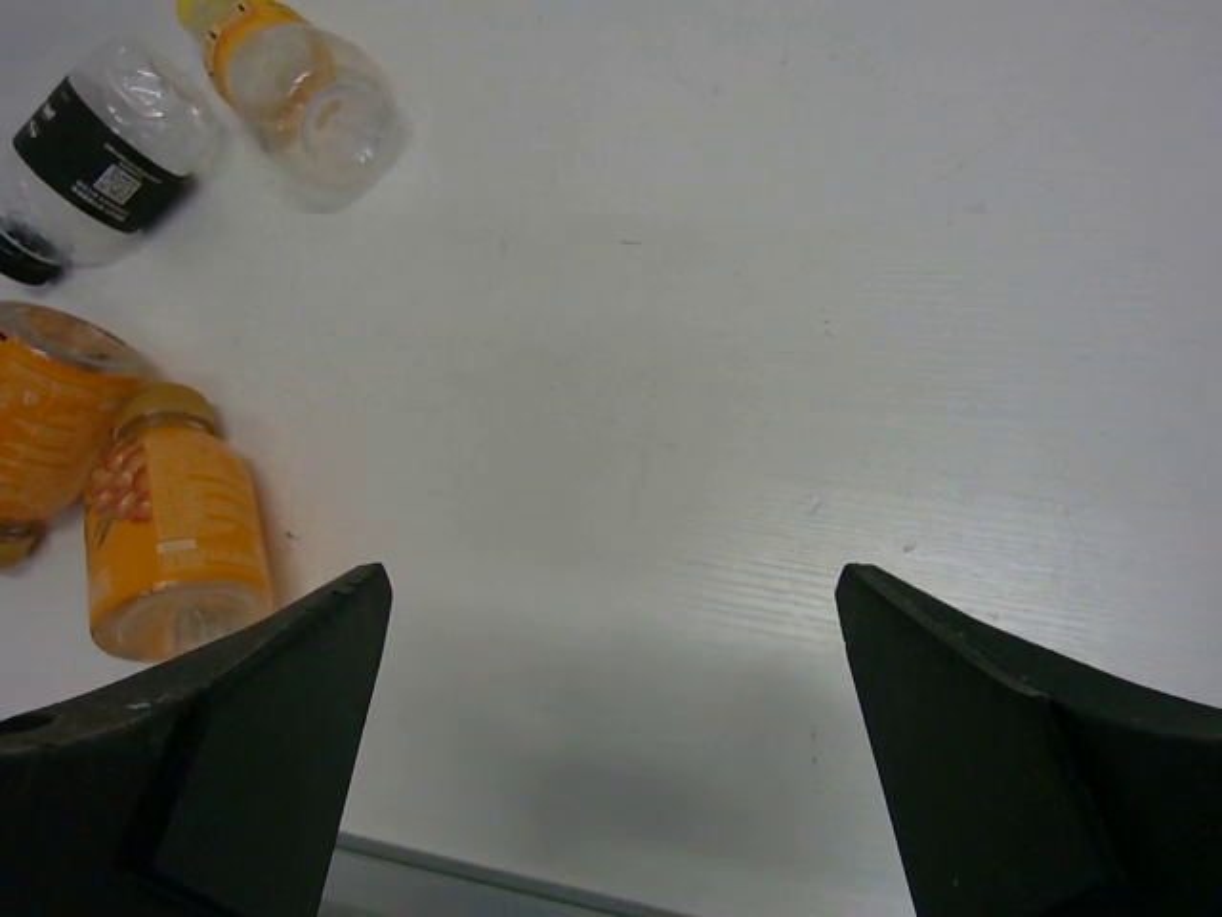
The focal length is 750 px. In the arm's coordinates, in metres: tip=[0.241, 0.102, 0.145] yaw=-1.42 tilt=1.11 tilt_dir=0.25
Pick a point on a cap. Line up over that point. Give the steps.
Cap: pixel (167, 396)
Where the gripper would land: (697, 623)
Gap right in the image ≈ -0.228 m
Gap up in the image ≈ 0.101 m
Image right, in the arm's axes = (cos(yaw), sin(yaw)) = (cos(-1.42), sin(-1.42)) = (0.150, -0.989)
Image up, in the arm's axes = (-sin(yaw), cos(yaw)) = (0.989, 0.150)
Move = gap right * image right + gap up * image up = -0.228 * (0.150, -0.989) + 0.101 * (0.989, 0.150) = (0.066, 0.241) m
Goal = tip + move = (0.241, 0.102) + (0.066, 0.241) = (0.307, 0.343) m
Length of the move = sqrt(0.066^2 + 0.241^2) = 0.250 m
Lined up already (within 0.02 m)? 0.250 >= 0.02, so no
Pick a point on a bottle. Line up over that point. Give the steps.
Bottle: pixel (180, 581)
Where the gripper would land: (697, 623)
Gap right in the image ≈ -0.179 m
Gap up in the image ≈ 0.014 m
Image right, in the arm's axes = (cos(yaw), sin(yaw)) = (cos(-1.42), sin(-1.42)) = (0.150, -0.989)
Image up, in the arm's axes = (-sin(yaw), cos(yaw)) = (0.989, 0.150)
Move = gap right * image right + gap up * image up = -0.179 * (0.150, -0.989) + 0.014 * (0.989, 0.150) = (-0.013, 0.179) m
Goal = tip + move = (0.241, 0.102) + (-0.013, 0.179) = (0.228, 0.281) m
Length of the move = sqrt((-0.013)^2 + 0.179^2) = 0.179 m
Lined up already (within 0.02 m)? 0.179 >= 0.02, so no
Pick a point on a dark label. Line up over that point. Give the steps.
Dark label: pixel (96, 170)
Where the gripper would land: (697, 623)
Gap right in the image ≈ -0.277 m
Gap up in the image ≈ 0.216 m
Image right, in the arm's axes = (cos(yaw), sin(yaw)) = (cos(-1.42), sin(-1.42)) = (0.150, -0.989)
Image up, in the arm's axes = (-sin(yaw), cos(yaw)) = (0.989, 0.150)
Move = gap right * image right + gap up * image up = -0.277 * (0.150, -0.989) + 0.216 * (0.989, 0.150) = (0.172, 0.306) m
Goal = tip + move = (0.241, 0.102) + (0.172, 0.306) = (0.413, 0.408) m
Length of the move = sqrt(0.172^2 + 0.306^2) = 0.351 m
Lined up already (within 0.02 m)? 0.351 >= 0.02, so no
